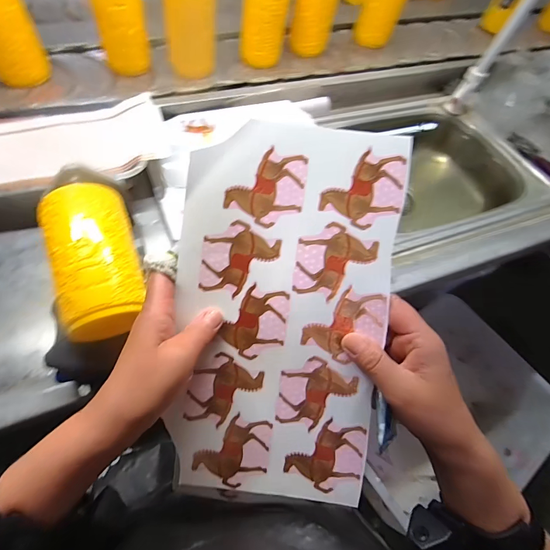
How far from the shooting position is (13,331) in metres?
0.400

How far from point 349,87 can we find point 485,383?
0.961m

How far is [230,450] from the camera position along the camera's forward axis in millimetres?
284

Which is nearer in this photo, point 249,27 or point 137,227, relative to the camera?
point 137,227

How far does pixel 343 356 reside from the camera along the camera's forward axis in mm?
281

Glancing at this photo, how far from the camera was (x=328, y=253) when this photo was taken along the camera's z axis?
0.905 feet

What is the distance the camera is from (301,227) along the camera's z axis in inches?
10.85

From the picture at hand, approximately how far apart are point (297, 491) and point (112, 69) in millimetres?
787

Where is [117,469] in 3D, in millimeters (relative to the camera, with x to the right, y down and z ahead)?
(-182, 223, 365)

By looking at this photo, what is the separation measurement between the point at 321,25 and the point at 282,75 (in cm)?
14.0

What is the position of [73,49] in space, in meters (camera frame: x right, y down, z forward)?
(-0.444, -0.493, 0.674)

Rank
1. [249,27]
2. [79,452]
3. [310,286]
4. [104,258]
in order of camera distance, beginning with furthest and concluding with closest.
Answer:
[249,27], [104,258], [310,286], [79,452]

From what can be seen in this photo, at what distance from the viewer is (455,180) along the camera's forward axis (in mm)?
784

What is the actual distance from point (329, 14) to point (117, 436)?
2.903 feet

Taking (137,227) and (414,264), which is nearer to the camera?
(137,227)

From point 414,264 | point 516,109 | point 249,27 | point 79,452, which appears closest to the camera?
point 79,452

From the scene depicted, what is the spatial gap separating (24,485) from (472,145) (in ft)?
3.226

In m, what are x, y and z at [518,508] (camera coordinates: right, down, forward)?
(0.192, 0.185, 0.278)

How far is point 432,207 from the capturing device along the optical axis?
32.41 inches

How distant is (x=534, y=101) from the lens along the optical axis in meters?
0.772

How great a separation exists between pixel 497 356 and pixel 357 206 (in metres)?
0.998

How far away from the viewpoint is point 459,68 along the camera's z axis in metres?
0.800

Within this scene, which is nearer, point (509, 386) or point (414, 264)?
point (414, 264)
